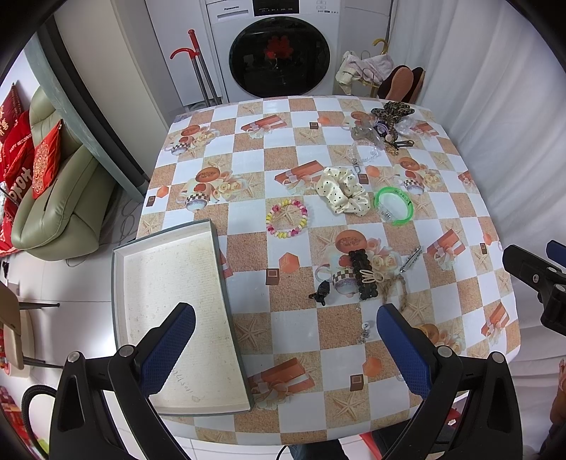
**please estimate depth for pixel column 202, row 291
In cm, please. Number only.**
31.5

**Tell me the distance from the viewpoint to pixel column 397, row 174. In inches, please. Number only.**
15.4

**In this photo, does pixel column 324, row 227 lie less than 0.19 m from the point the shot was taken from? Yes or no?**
No.

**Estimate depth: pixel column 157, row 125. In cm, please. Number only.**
75.2

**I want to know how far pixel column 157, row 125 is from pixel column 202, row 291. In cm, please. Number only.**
86.7

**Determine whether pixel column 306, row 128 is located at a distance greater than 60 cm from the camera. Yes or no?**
No.

